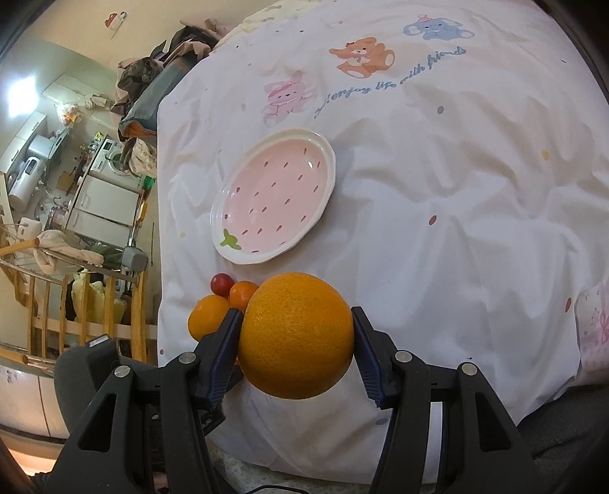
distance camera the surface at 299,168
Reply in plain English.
Approximately 298 mm.

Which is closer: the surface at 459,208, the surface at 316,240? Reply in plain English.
the surface at 459,208

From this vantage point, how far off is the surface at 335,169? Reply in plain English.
234 mm or so.

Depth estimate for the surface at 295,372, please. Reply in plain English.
Maybe 85 mm.

